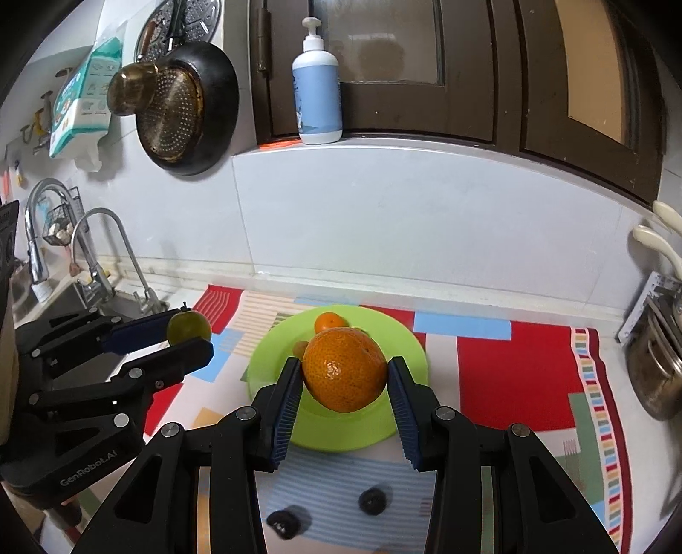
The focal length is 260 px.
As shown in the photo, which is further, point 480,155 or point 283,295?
point 283,295

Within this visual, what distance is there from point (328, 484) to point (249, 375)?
0.158 metres

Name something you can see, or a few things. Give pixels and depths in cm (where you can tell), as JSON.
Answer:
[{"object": "small orange fruit", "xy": [327, 321]}, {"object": "patterned mat", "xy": [512, 375], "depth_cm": 28.6}]

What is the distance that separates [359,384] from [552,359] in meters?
0.361

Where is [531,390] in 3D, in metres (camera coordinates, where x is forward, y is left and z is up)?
(0.263, -0.244, -0.127)

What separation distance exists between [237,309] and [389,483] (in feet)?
1.137

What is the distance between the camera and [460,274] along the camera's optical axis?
1.135 ft

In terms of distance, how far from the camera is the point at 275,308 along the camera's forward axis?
0.410 m

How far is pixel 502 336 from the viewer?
33.4cm

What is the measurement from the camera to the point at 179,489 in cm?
4.5

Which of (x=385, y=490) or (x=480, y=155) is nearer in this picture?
(x=385, y=490)

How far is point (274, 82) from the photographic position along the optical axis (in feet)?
0.956

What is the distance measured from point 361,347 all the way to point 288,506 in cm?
20.2

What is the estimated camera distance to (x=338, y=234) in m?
0.357

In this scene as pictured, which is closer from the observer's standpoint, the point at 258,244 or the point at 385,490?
the point at 385,490

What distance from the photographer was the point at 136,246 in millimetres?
484

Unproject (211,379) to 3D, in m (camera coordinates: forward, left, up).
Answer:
(0.307, 0.180, -0.116)

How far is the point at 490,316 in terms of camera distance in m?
0.353
